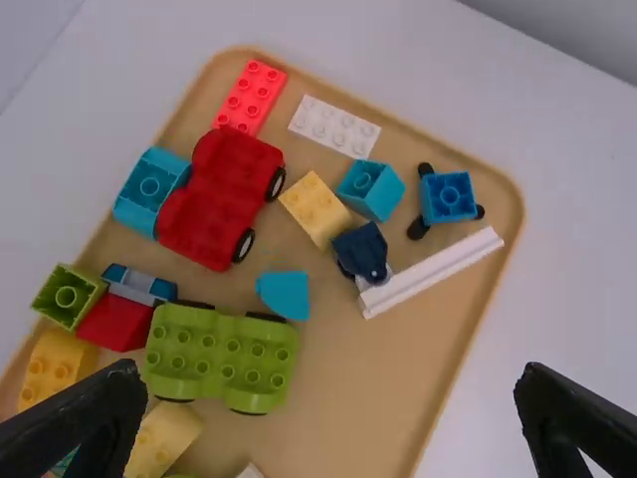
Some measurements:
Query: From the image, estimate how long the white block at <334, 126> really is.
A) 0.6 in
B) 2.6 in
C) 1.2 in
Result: B) 2.6 in
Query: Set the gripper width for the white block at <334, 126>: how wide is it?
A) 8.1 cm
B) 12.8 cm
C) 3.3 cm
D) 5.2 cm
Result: C) 3.3 cm
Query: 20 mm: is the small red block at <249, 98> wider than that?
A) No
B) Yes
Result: B) Yes
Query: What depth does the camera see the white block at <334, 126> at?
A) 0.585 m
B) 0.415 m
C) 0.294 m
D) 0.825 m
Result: C) 0.294 m
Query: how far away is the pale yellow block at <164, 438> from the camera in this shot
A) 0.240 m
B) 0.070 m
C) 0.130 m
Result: A) 0.240 m
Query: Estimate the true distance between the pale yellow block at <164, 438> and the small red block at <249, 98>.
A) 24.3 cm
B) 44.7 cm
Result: A) 24.3 cm
